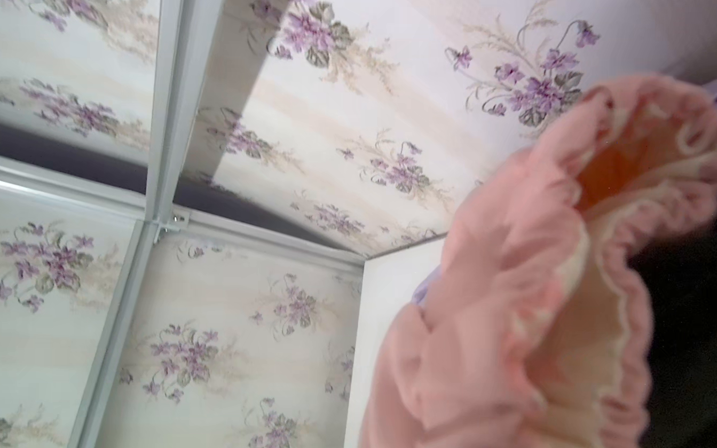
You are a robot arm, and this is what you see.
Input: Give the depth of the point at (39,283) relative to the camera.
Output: 57.0 centimetres
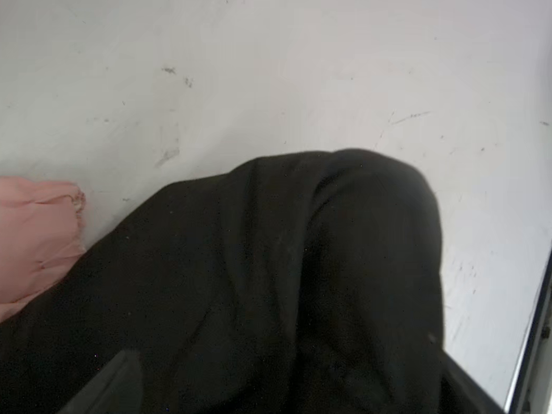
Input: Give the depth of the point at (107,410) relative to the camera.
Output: 8.4 centimetres
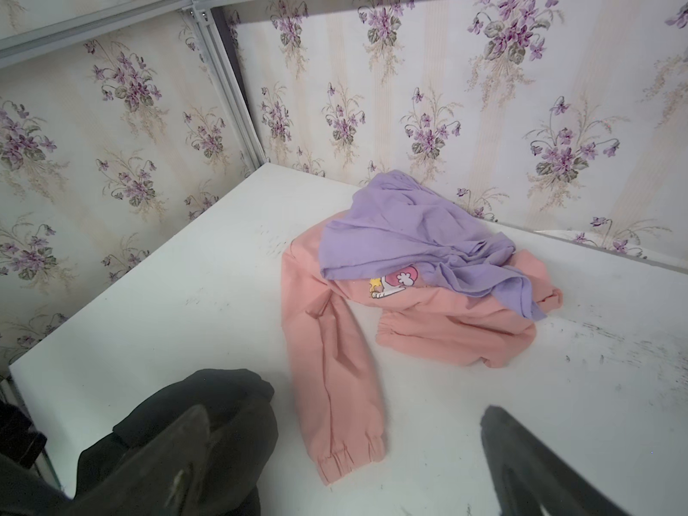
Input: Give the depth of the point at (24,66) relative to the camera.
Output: 49.0 centimetres
